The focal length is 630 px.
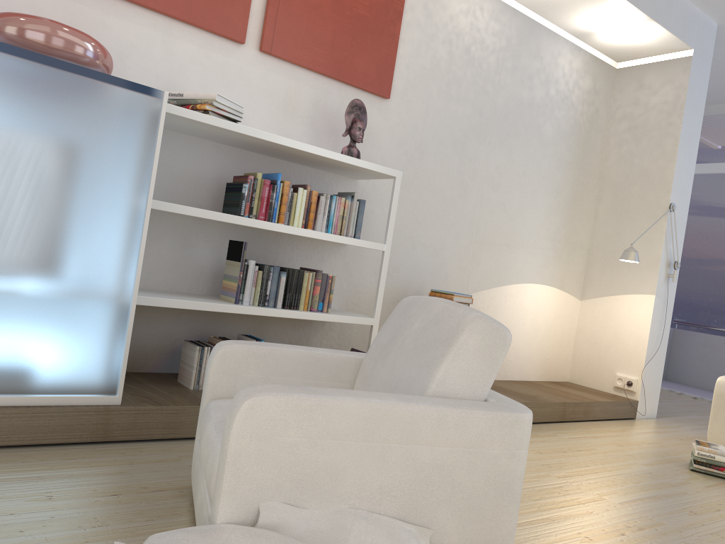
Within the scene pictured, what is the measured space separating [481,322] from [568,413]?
10.7 feet

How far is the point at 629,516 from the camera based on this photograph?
112 inches

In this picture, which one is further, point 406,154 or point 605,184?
point 605,184

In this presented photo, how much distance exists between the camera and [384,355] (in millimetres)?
2262

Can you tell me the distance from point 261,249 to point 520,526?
2.19 meters

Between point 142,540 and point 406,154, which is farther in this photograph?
point 406,154

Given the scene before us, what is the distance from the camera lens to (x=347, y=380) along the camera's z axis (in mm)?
2463

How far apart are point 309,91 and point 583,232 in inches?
125

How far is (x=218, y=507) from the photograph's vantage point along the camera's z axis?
1569 mm

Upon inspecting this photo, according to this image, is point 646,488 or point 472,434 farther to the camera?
point 646,488

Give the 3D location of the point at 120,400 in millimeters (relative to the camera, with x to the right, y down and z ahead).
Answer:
(-1066, 567, 2768)

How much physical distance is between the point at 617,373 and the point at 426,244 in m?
2.30

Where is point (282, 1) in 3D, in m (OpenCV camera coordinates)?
(-0.48, -1.62, 3.76)

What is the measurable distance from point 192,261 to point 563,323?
3674 millimetres

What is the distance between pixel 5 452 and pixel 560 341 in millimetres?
4699

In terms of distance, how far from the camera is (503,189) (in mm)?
5169

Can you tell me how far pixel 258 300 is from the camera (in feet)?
11.3

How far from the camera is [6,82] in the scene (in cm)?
239

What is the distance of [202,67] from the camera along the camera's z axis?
11.6ft

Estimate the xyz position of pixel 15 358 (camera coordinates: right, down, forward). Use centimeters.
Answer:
(-138, 34, 250)

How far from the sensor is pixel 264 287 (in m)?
3.47

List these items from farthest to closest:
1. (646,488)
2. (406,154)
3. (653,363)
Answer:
(653,363), (406,154), (646,488)

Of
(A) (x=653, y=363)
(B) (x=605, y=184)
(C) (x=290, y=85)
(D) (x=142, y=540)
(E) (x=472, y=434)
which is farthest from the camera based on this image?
(B) (x=605, y=184)
